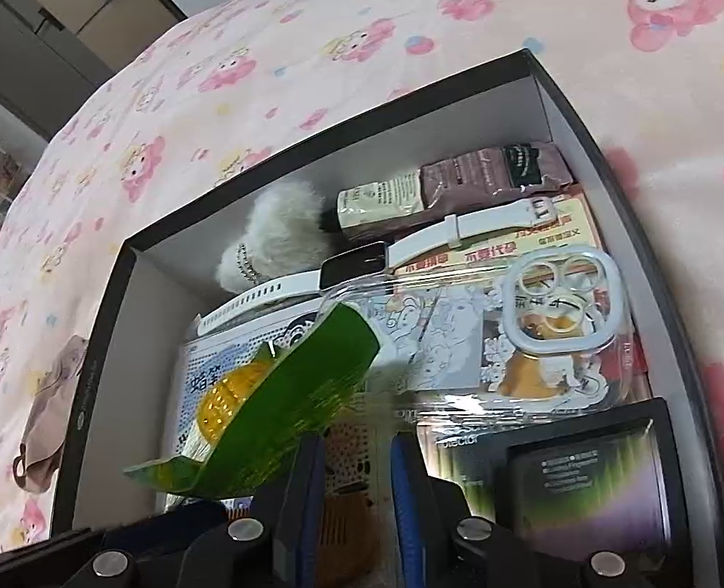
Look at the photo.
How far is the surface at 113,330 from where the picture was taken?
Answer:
Approx. 10.4 inches
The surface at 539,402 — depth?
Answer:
Approx. 6.4 inches
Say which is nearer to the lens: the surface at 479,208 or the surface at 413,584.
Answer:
The surface at 413,584
